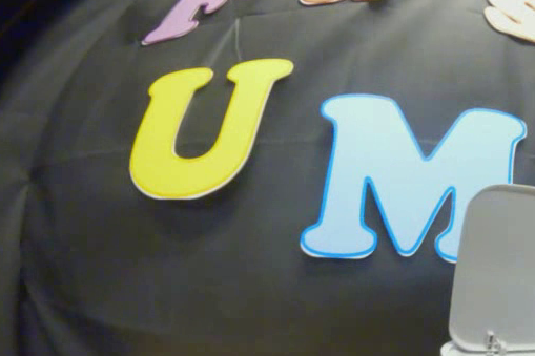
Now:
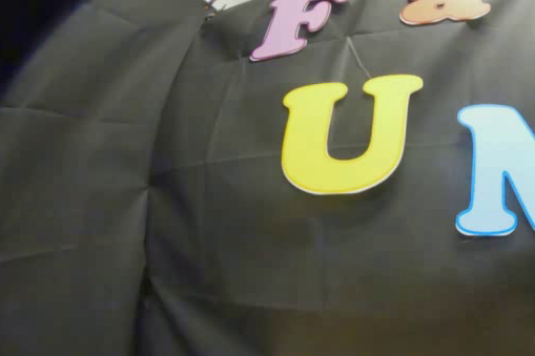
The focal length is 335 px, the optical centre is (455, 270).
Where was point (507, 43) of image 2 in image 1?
[408, 27]
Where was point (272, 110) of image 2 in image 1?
[138, 99]
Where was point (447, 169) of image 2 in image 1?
[302, 172]
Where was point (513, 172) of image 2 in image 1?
[378, 179]
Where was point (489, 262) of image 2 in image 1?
[342, 290]
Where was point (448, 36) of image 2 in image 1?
[342, 17]
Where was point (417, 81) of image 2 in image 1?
[287, 66]
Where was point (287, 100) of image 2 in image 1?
[153, 87]
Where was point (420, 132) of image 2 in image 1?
[281, 127]
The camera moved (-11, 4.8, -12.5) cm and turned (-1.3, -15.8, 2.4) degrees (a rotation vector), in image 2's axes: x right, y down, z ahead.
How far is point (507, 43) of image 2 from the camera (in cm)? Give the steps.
Match in image 1: (408, 27)
Lens distortion: too large to triangulate
Depth by eye ≈ 64.1 cm
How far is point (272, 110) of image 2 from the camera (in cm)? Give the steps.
Match in image 1: (138, 99)
Lens distortion: too large to triangulate
Depth by eye ≈ 65.2 cm
